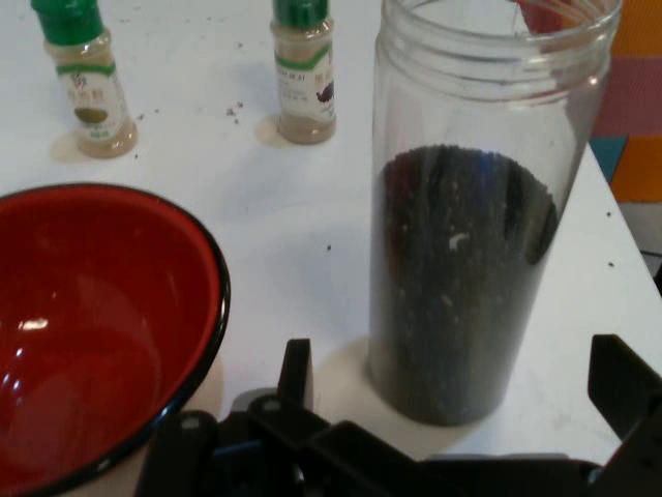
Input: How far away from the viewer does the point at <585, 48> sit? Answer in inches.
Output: 5.9 inches
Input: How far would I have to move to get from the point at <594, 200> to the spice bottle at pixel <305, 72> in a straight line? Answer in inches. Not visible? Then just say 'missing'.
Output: 7.4 inches
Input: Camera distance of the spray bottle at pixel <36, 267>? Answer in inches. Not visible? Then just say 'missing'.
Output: missing
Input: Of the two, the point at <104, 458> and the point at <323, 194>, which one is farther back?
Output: the point at <323, 194>
